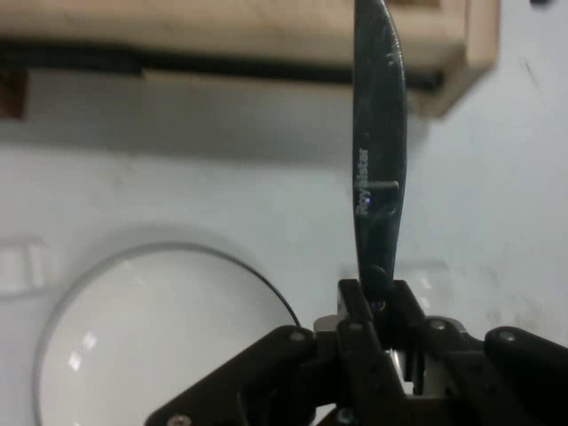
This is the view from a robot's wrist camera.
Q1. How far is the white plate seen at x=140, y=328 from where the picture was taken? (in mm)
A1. 381 mm

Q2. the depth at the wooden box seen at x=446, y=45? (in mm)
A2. 279 mm

